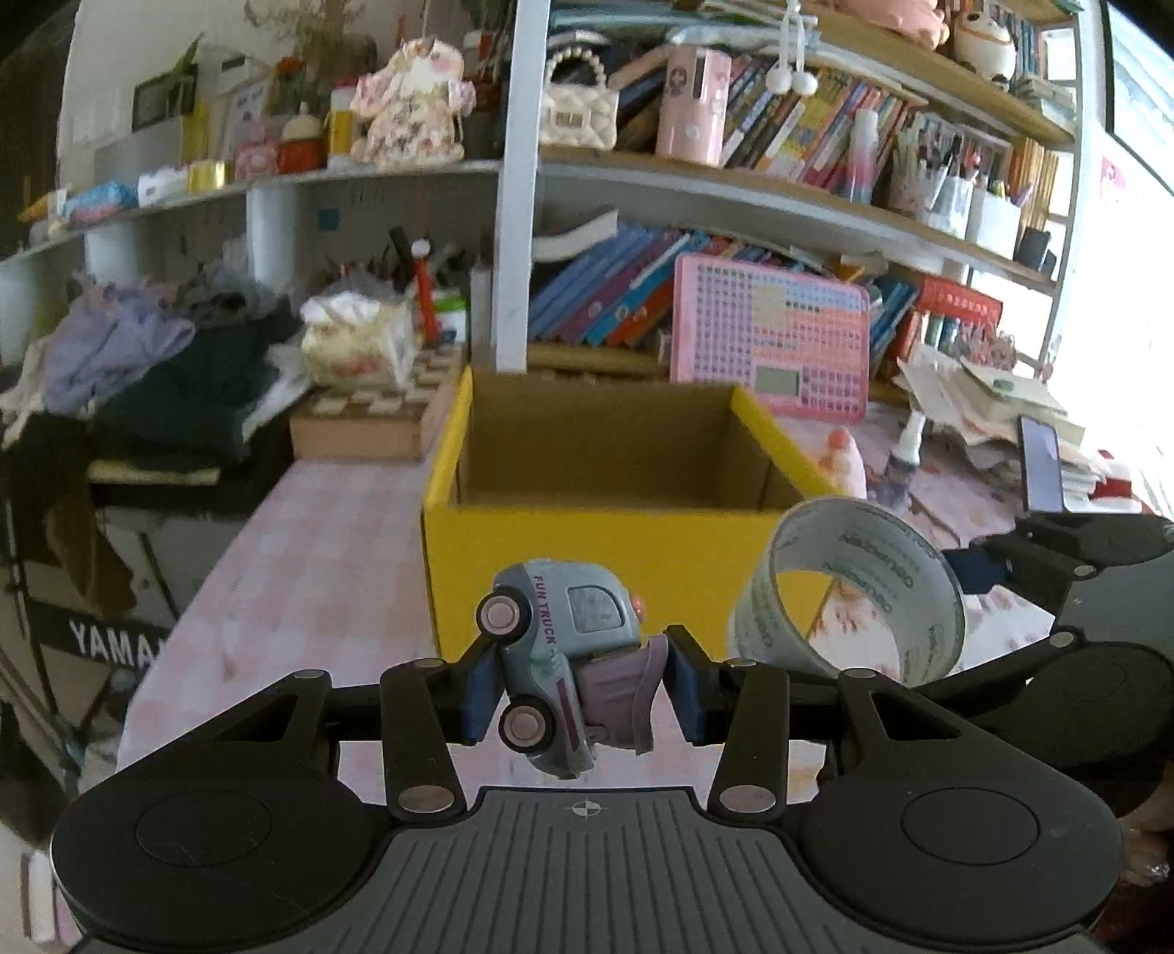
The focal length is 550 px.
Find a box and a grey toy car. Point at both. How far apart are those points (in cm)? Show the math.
Box: pixel (670, 485), depth ≈ 50.4 cm
Grey toy car: pixel (564, 624), depth ≈ 13.3 cm
Gap in the image plane ≈ 9.5 cm
Depth gap = 50.4 - 13.3 = 37.1 cm
Straight-line distance = √(gap in the image plane² + depth gap²) = √(9.5² + 37.1²) = 38.3 cm
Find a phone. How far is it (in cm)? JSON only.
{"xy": [1037, 439], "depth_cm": 57.2}
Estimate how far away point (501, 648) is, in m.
0.132
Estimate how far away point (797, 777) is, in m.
0.270
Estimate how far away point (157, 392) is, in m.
0.458
